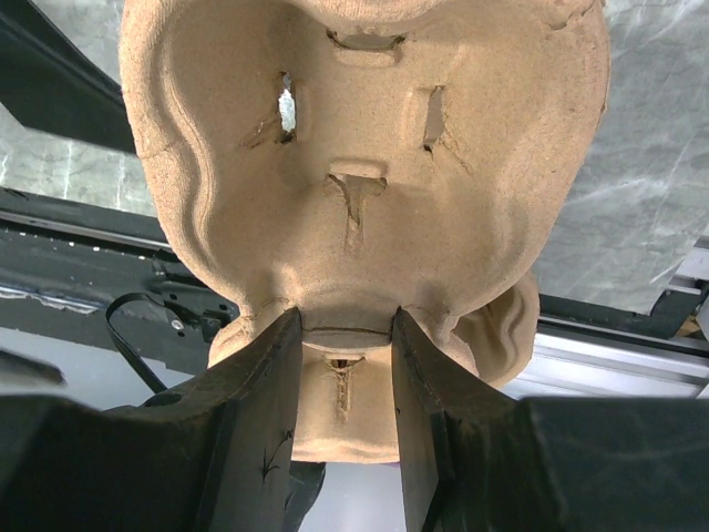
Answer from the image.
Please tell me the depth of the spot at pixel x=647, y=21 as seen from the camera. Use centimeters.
~19.2 cm
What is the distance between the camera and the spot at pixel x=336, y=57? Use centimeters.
~12.7 cm
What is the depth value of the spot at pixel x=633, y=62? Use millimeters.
~202 mm
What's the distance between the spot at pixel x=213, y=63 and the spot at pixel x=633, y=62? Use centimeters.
~19.5 cm
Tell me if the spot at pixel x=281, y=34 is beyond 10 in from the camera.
no
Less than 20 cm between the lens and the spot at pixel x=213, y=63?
yes
